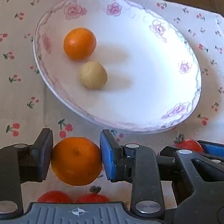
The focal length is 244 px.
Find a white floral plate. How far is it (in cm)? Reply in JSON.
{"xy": [153, 87], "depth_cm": 25.9}
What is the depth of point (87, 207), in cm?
6.1
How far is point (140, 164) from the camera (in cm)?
8.8
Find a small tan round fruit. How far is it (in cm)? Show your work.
Location: (94, 75)
Opposite edges: (78, 75), (107, 75)
Apparent size = 107 - 78 = 29 px
Real size ~ 2.7 cm
Depth = focal length * real size / apparent size = 244 * 2.7 / 29 = 22.7 cm
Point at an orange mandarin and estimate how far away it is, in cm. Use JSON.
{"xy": [77, 161], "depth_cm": 13.2}
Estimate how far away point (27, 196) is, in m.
0.174
